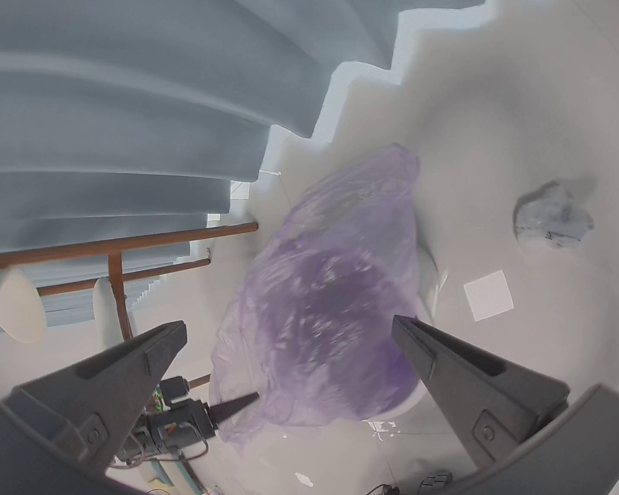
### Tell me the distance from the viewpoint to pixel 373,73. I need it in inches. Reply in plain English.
Depth: 14.4 in.

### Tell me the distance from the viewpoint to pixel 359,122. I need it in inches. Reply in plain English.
Depth: 16.2 in.

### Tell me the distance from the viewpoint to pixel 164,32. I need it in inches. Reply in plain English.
Depth: 6.1 in.

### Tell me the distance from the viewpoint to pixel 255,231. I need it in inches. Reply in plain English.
Depth: 25.0 in.

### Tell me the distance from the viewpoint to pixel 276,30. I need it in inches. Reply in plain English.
Depth: 9.7 in.

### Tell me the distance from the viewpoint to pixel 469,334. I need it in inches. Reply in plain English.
Depth: 13.8 in.

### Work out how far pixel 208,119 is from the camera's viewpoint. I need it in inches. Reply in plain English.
Estimated at 14.8 in.

